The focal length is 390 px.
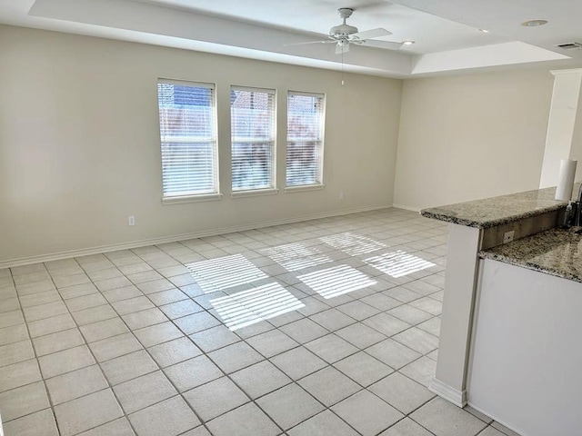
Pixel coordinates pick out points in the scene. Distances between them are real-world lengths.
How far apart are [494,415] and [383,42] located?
146 inches

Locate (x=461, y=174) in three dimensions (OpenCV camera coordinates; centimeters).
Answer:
(290, -73, 664)

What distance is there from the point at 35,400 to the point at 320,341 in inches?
69.7

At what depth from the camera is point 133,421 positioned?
2.04 meters

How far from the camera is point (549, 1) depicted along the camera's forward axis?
2568 millimetres

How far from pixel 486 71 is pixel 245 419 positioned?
597 centimetres

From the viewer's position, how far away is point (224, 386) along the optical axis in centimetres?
232

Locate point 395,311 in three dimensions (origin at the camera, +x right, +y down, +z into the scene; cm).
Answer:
(88, 79, 331)

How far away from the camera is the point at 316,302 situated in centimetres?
345

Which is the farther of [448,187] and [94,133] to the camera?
[448,187]

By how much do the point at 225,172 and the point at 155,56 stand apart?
65.2 inches

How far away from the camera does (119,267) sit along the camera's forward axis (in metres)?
4.20

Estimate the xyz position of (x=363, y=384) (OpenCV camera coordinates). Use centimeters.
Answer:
(43, 100, 235)

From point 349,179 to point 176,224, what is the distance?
10.6ft

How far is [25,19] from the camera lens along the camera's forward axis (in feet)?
11.6

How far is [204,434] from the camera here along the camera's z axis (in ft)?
6.40

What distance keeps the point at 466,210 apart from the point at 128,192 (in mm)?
3880

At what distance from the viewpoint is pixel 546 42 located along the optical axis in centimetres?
377

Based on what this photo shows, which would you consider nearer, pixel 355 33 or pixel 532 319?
pixel 532 319

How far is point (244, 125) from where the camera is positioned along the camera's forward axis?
5527 mm

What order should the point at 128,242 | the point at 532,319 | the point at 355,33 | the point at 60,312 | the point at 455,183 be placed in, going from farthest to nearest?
the point at 455,183 → the point at 128,242 → the point at 355,33 → the point at 60,312 → the point at 532,319

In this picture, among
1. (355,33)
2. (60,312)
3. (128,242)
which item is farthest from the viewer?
(128,242)
